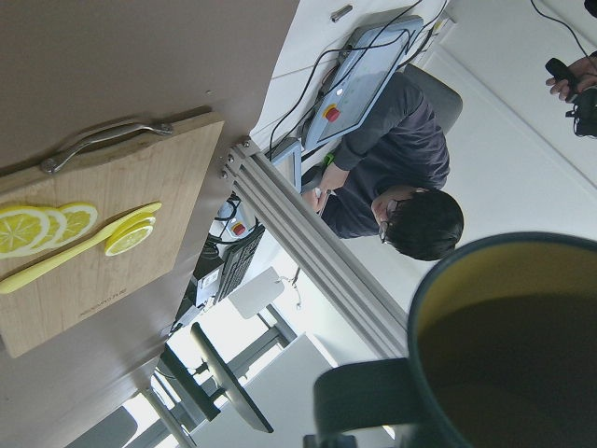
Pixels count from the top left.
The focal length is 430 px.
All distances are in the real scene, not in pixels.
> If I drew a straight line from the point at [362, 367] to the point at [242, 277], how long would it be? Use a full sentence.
The direct distance between the point at [362, 367] and the point at [242, 277] works out to 1482 mm.
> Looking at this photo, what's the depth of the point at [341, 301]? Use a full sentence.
The z-distance from the camera to the point at [341, 301] is 500 mm.
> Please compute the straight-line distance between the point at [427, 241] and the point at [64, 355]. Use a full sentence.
The vector from the point at [427, 241] to the point at [64, 355] has a length of 884 mm.
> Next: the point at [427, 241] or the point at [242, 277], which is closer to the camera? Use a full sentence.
The nearer to the camera, of the point at [427, 241] and the point at [242, 277], is the point at [427, 241].
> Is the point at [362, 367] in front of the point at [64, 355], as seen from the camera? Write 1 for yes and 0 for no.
1
